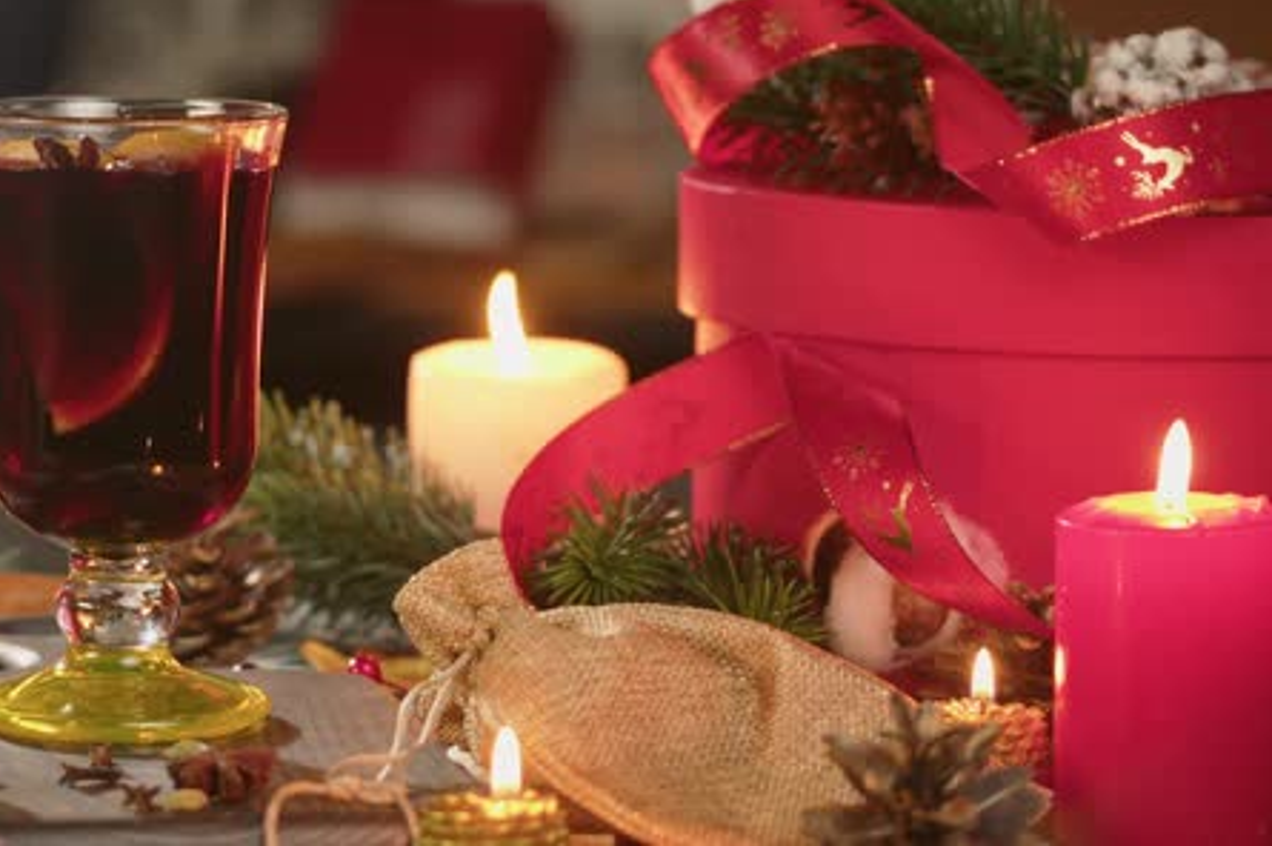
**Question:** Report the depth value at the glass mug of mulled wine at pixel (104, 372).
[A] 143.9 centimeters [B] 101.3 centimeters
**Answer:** [B] 101.3 centimeters

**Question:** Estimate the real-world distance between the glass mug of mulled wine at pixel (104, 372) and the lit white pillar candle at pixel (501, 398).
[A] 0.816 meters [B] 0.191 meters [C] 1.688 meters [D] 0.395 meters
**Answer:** [B] 0.191 meters

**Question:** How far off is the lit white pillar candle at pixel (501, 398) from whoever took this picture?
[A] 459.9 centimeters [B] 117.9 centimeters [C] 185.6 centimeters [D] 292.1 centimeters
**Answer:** [B] 117.9 centimeters

